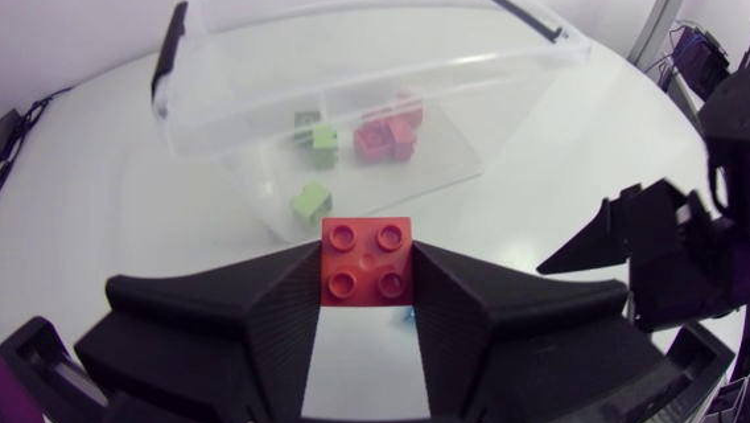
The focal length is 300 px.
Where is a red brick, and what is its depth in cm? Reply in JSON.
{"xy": [366, 259], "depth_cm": 9.6}
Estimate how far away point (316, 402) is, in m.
0.174
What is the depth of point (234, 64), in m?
0.246
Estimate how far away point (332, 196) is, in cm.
21.4
